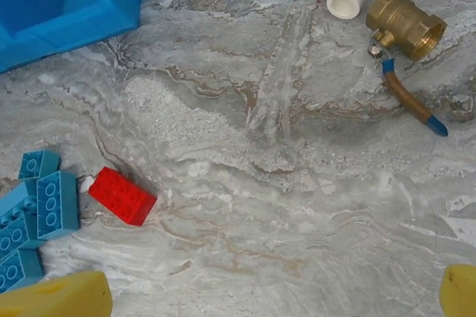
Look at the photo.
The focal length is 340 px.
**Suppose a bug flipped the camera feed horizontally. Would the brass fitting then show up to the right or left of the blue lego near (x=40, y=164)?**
left

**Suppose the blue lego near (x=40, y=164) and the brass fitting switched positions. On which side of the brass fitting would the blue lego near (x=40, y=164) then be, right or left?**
right

